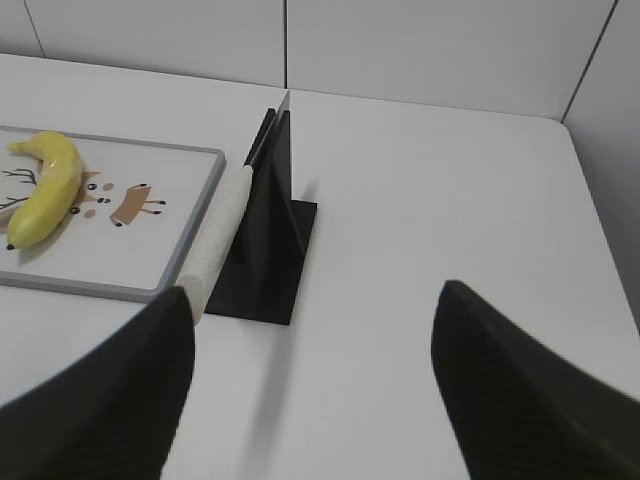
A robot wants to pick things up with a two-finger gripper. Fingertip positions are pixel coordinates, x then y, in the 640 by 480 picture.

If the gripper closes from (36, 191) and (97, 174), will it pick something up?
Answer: Yes

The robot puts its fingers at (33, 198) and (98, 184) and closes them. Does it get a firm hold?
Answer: Yes

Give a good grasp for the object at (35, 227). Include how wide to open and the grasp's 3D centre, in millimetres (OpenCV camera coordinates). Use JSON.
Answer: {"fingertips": [[28, 194], [103, 181]], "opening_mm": 74, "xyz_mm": [-272, -36, 528]}

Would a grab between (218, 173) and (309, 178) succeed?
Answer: Yes

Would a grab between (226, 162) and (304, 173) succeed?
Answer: Yes

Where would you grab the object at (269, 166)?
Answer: [[230, 175], [292, 179]]

